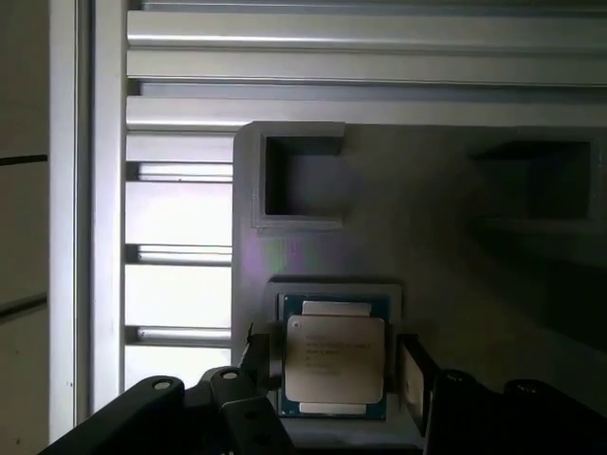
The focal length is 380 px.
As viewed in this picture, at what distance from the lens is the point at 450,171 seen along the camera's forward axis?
0.559 ft

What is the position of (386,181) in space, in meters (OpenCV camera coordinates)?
(0.037, -0.023, 0.171)

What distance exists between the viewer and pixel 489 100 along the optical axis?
177 mm

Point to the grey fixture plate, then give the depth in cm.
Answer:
(313, 250), 17.1 cm

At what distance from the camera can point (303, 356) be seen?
0.518 ft

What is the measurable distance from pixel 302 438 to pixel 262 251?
84 mm

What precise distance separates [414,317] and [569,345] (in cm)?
7.4

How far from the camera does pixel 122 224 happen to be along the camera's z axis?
180mm

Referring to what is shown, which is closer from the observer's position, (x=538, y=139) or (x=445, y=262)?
(x=538, y=139)

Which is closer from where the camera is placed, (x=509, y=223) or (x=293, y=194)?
(x=509, y=223)

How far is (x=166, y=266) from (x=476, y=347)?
15.1 cm

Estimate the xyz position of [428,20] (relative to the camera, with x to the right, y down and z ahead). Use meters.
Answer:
(0.058, -0.100, 0.175)

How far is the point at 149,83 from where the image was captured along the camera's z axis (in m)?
0.178

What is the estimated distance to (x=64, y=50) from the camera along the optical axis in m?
0.175

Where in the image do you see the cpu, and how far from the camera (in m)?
[334, 358], 0.158 m

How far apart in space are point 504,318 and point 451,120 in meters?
0.095

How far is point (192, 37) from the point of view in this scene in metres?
0.176

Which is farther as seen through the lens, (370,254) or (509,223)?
(370,254)

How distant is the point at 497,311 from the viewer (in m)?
0.172
